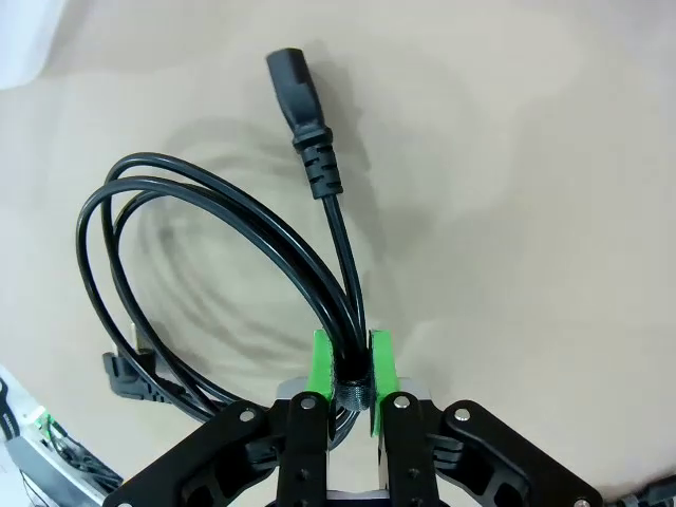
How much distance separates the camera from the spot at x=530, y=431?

Approximately 18.3 centimeters.

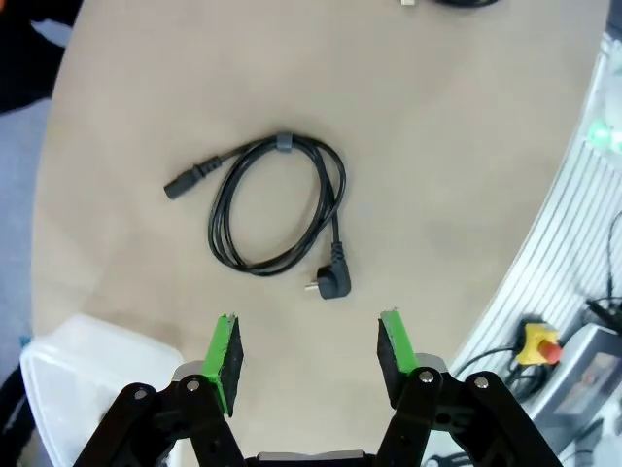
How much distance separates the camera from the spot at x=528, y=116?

Approximately 33.8 centimeters.

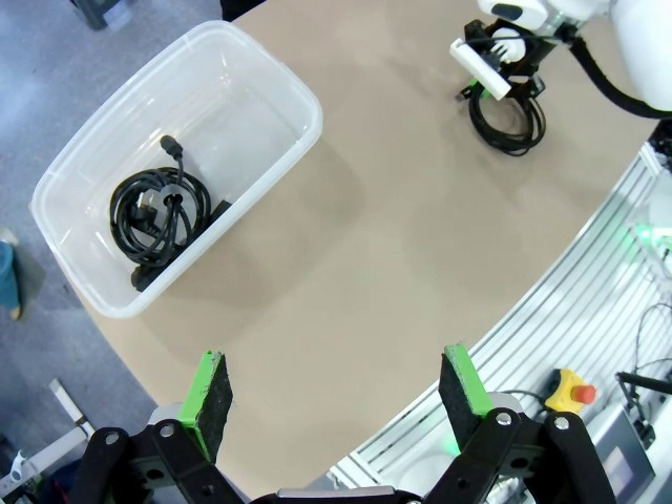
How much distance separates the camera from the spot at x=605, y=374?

Approximately 67.1 centimeters.

